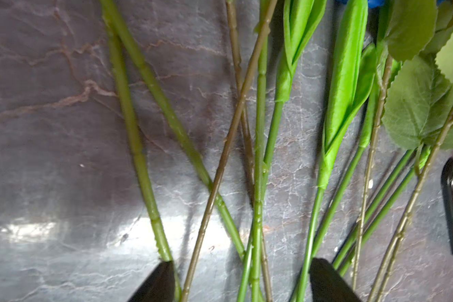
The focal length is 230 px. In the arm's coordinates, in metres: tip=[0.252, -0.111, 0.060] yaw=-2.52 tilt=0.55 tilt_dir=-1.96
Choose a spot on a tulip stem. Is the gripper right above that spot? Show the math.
Tulip stem: pixel (357, 247)
Spot straight below the gripper: (210, 224)
Error right in the image ≈ 0.134 m
Error up in the image ≈ -0.057 m
Image right, in the arm's axes = (cos(yaw), sin(yaw)) = (cos(-2.52), sin(-2.52)) = (-0.813, -0.582)
Image up, in the arm's axes = (-sin(yaw), cos(yaw)) = (0.582, -0.813)
Move = error right × image right + error up × image up = 0.134 × (-0.813, -0.582) + (-0.057) × (0.582, -0.813) = (-0.142, -0.032) m
Target = tip + move = (0.252, -0.111) + (-0.142, -0.032) = (0.110, -0.143) m
Length of the move = √((-0.142)² + (-0.032)²) = 0.146 m
Lined up (within 0.02 m)? 0.146 ≥ 0.02, so no
